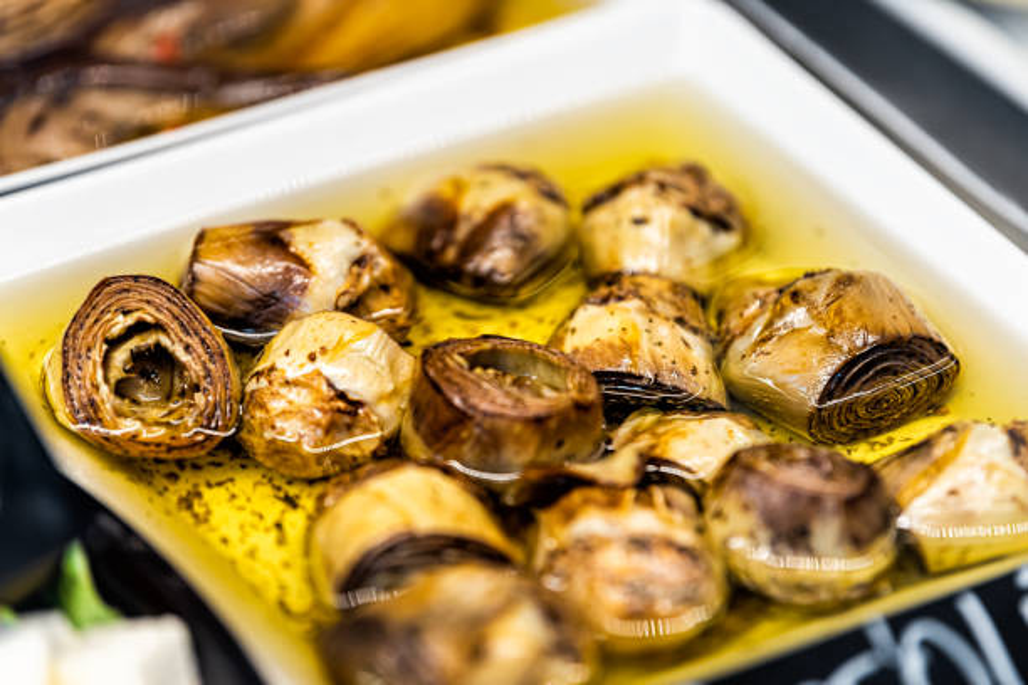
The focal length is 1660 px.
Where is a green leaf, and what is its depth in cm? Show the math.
Location: (81, 591)
Opposite edges: (68, 548), (93, 625)
Size in the image = √((93 - 68)² + (625 - 548)²) = 81 px
True size ≈ 1.4 cm
Distance from the camera = focal length · true size / size in the image = 1660 · 1.4 / 81 = 28.7 cm
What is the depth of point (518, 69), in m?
0.435
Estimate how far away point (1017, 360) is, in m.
0.363
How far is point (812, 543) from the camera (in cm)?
29.9
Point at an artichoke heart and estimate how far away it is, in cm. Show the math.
Location: (832, 355)
Opposite edges: (721, 333), (954, 378)
Size in the image = √((954 - 721)² + (378 - 333)²) = 237 px
True size ≈ 5.0 cm
Distance from the camera = focal length · true size / size in the image = 1660 · 5.0 / 237 = 35.0 cm
